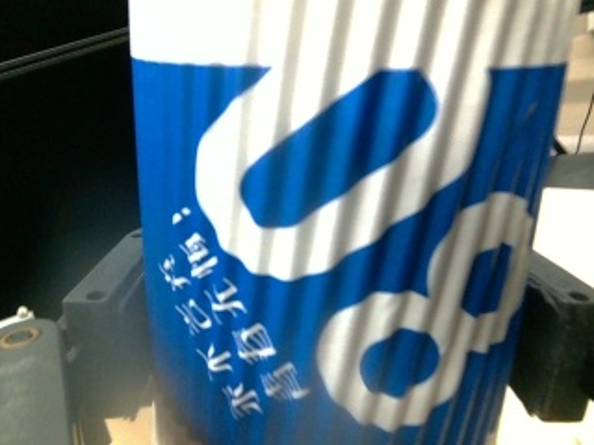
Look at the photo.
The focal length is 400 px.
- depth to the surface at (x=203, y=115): 1.9 inches
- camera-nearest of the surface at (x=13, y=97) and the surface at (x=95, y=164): the surface at (x=13, y=97)
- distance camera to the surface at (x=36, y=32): 41.8 inches
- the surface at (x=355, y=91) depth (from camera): 1.7 inches
